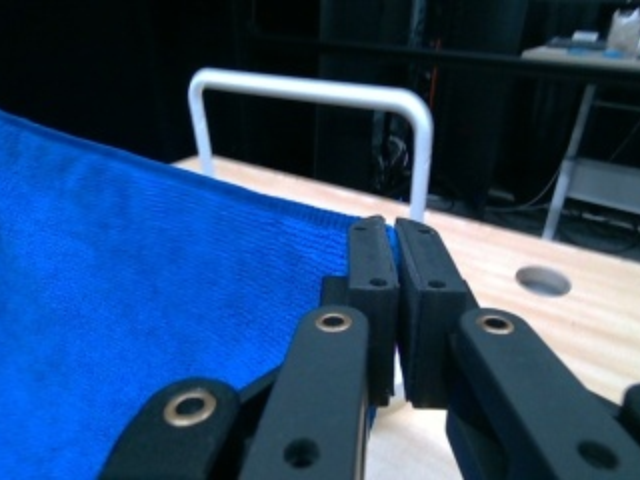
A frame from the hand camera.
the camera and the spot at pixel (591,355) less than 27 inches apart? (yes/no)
Yes.

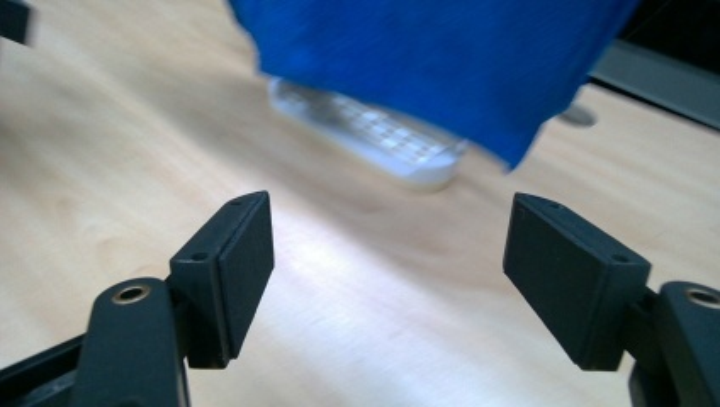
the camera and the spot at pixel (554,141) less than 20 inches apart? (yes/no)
Yes.

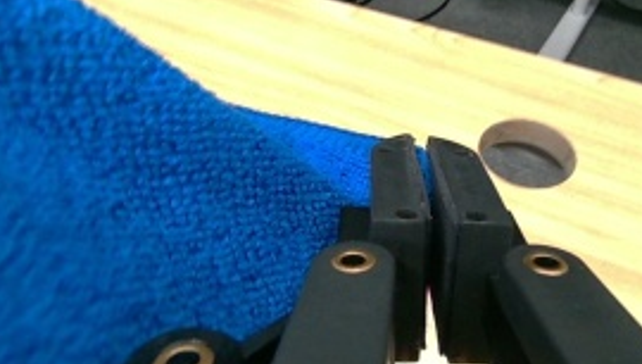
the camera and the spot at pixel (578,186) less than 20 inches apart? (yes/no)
Yes.

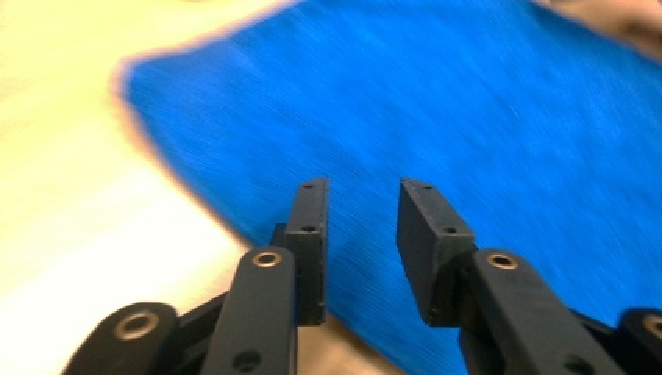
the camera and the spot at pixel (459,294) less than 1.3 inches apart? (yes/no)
No.

